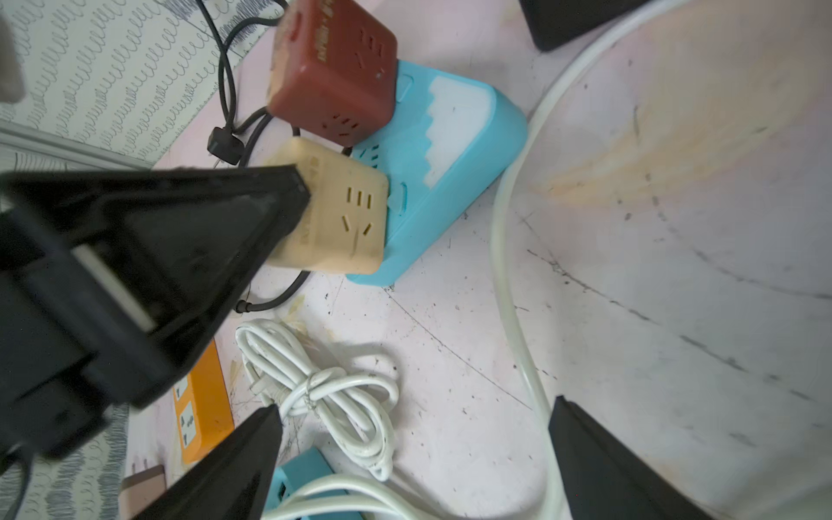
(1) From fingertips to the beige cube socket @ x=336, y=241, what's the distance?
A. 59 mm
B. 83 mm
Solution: B
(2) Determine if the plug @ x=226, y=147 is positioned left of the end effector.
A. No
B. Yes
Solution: B
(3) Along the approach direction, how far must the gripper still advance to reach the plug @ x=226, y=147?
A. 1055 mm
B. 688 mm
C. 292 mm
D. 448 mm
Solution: C
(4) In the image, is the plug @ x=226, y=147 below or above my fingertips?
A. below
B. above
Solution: B
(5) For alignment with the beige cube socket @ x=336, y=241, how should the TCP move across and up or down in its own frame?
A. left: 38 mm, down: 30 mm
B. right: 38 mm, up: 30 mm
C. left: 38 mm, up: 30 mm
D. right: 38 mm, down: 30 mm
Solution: C
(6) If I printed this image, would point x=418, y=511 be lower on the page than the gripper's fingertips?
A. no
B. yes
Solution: B
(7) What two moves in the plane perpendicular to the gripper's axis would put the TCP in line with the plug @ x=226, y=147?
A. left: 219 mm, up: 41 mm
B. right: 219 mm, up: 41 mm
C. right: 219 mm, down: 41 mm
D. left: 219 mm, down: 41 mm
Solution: A
